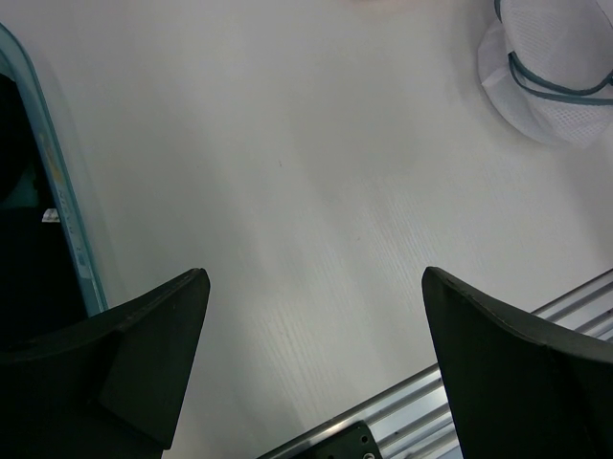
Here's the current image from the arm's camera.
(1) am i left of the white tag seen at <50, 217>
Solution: No.
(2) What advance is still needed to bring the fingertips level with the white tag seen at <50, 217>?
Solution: 121 mm.
